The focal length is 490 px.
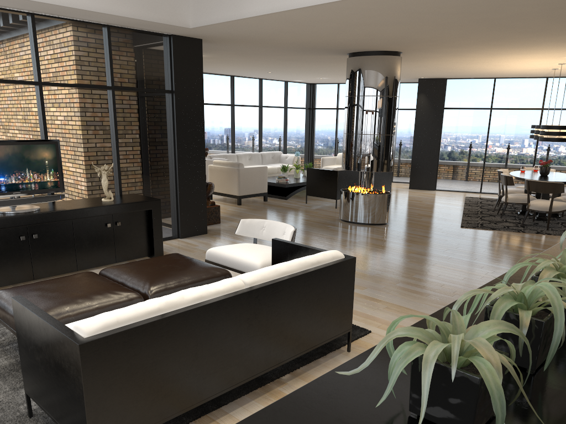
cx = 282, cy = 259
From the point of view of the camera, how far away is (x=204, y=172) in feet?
23.5

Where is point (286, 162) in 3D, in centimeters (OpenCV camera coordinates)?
(10, -262, 1327)

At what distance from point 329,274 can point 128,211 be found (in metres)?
3.20

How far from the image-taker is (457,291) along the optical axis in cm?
509

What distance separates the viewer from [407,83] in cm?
1337

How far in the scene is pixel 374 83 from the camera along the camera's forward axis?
25.0 feet

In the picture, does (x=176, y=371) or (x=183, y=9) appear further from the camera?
(x=183, y=9)

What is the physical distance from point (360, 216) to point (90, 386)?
6576 mm

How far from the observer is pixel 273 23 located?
551 cm

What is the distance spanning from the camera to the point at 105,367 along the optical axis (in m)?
2.20

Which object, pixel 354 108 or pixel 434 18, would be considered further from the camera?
pixel 354 108

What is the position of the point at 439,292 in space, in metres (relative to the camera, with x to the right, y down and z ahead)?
(1.61, 0.35, 5.02)

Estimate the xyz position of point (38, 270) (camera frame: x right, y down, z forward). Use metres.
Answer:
(-2.56, 0.12, 5.12)

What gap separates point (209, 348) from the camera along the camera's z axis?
8.66 ft

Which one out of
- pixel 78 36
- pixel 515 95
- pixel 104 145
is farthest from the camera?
pixel 515 95

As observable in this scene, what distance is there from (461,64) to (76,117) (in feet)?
22.8

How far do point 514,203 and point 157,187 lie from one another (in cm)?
624

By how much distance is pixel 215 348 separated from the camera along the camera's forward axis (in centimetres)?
267

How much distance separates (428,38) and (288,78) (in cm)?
675

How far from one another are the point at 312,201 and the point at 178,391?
27.5 ft

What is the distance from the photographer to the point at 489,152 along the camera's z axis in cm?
1196

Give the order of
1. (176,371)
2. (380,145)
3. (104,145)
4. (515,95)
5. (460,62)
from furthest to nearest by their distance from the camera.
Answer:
(515,95) → (460,62) → (380,145) → (104,145) → (176,371)
